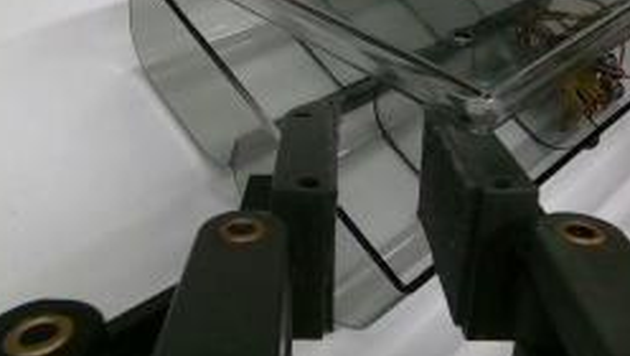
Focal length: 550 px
Input: Estimate the distance from the camera to the point at x=49, y=186. (Unit: m)
Output: approximately 0.163 meters
Input: Could you estimate how far the point at x=97, y=29 is from the camera? (Unit: m)
Output: approximately 0.195 meters
Input: How far into the scene is the point at x=407, y=324, counting from the camera? (Unit: m)
Output: approximately 0.169 meters
